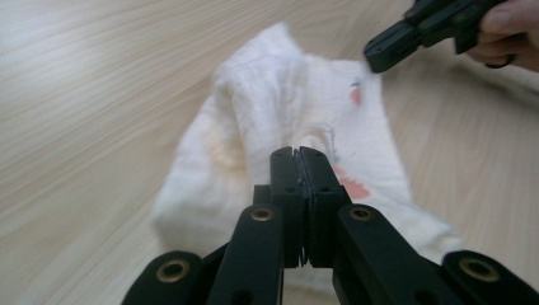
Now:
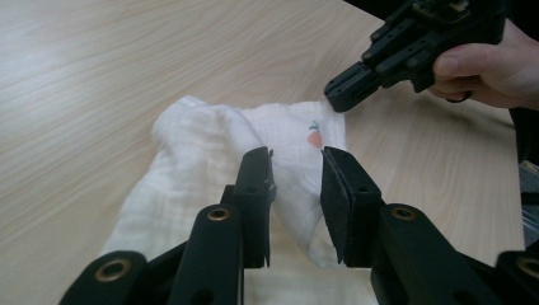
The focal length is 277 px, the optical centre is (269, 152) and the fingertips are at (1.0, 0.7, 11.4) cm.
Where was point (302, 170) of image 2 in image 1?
[344, 125]
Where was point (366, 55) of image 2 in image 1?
[410, 13]
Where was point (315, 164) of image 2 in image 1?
[355, 122]
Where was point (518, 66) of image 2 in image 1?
out of view
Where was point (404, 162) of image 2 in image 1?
[439, 124]
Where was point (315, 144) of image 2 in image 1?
[356, 101]
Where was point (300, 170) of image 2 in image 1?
[343, 126]
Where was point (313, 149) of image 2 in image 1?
[354, 106]
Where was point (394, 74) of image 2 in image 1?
[438, 31]
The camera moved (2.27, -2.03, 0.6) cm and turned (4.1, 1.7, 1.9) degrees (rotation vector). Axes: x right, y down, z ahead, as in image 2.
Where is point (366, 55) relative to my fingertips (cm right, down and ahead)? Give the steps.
Match in image 1: (410, 13)
Lens distortion: small
With the camera's turn undone = (410, 13) rotated by (-4.1, -1.7, -1.9) degrees = (391, 35)
Shift in x = 391 - 366 = 25 px
Pixels from centre = 391 - 269 = 122 px
Depth = (focal length × move right - pixels from centre × move ahead) / shift = (277 × 2.27 - 122 × 0.6) / 25 = (628.79 - 73.2) / 25 = 555.59 / 25 = 22.2 cm
Right of the camera = (x - centre x) × depth / focal length = (366 - 269) × 22.2 / 277 = 7.8 cm
Down from the camera = (y - centre y) × depth / focal length = (55 - 152) × 22.2 / 277 = -7.8 cm
From the fingertips = (right, down, depth) - fingertips = (7.8, -7.8, 22.2) - (1.0, 0.7, 11.4) = (6.8, -8.5, 10.8) cm
Between the fingers? no
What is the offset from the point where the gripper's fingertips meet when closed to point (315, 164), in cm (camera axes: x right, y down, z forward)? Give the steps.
Match in image 1: (355, 122)
Lens distortion: small
With the camera's turn undone = (355, 122) rotated by (-4.1, -1.7, -1.9) degrees = (345, 139)
Shift in x = 345 - 315 = 30 px
Pixels from centre = 345 - 269 = 76 px
Depth = (focal length × move right - pixels from centre × move ahead) / shift = (277 × 2.27 - 76 × 0.6) / 30 = (628.79 - 45.6) / 30 = 583.19 / 30 = 19.4 cm
Right of the camera = (x - centre x) × depth / focal length = (315 - 269) × 19.4 / 277 = 3.2 cm
Down from the camera = (y - centre y) × depth / focal length = (164 - 152) × 19.4 / 277 = 0.8 cm
From the fingertips = (right, down, depth) - fingertips = (3.2, 0.8, 19.4) - (1.0, 0.7, 11.4) = (2.2, 0.1, 8.0) cm
Between the fingers? no
